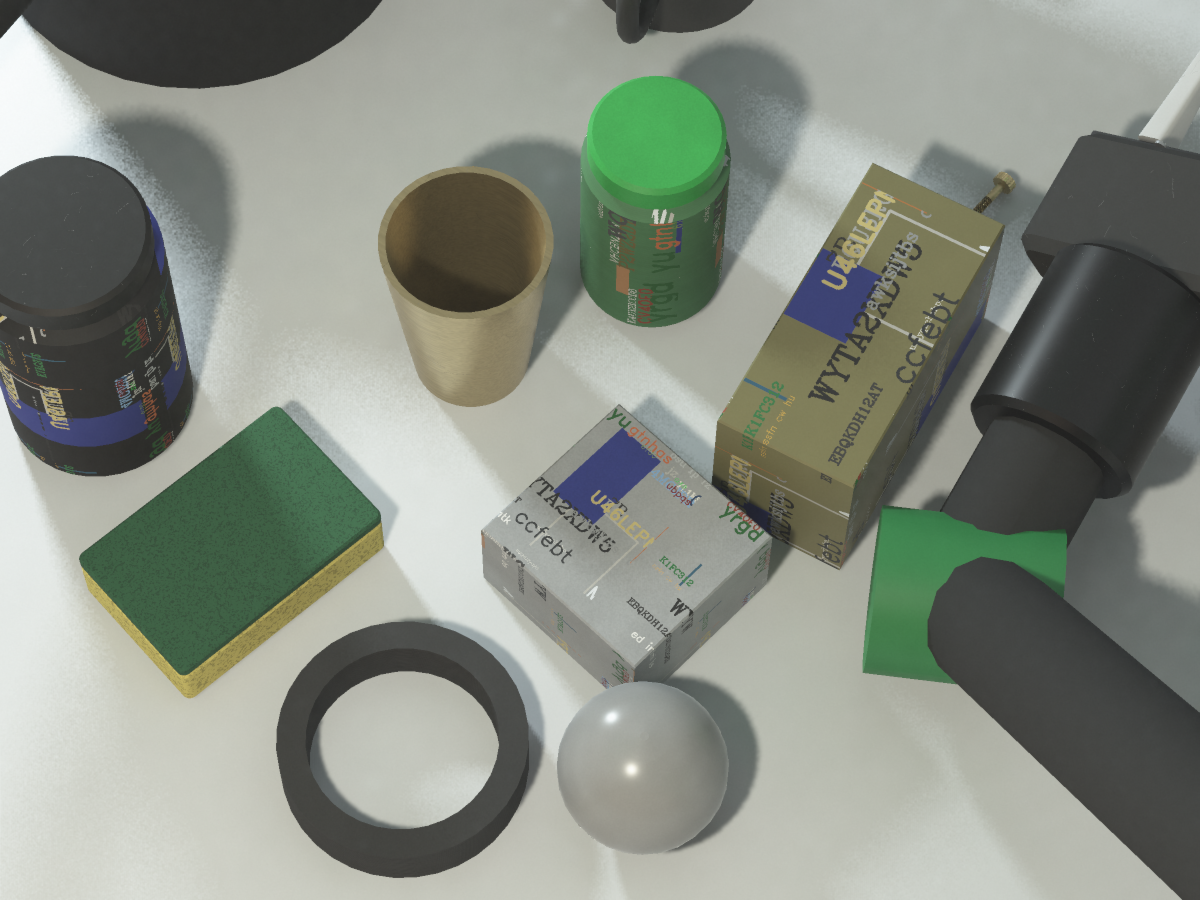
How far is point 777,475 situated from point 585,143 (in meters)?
0.156

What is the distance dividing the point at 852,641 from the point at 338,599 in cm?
20.9

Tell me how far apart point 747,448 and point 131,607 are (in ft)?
0.827

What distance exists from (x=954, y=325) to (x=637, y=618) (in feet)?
0.584

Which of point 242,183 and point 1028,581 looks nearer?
point 1028,581

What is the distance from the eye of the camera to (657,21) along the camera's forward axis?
4.982 ft

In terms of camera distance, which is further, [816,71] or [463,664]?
[816,71]

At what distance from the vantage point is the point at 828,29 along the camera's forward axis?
5.007 feet

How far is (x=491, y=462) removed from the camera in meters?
1.431

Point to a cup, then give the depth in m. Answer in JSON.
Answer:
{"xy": [467, 267], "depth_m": 1.435}

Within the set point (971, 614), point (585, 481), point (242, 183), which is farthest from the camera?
point (242, 183)

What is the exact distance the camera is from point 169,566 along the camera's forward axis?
1.375 m

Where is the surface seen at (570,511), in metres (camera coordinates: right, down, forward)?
(-0.012, 0.024, 1.368)

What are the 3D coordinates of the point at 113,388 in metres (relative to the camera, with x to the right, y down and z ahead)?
(-0.191, -0.024, 1.356)

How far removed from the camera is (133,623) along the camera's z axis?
1368 mm

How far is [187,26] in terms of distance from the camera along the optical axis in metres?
1.463

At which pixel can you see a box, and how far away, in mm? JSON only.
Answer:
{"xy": [625, 554], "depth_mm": 1360}

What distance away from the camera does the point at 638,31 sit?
1.472 metres

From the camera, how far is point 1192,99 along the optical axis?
1421 mm
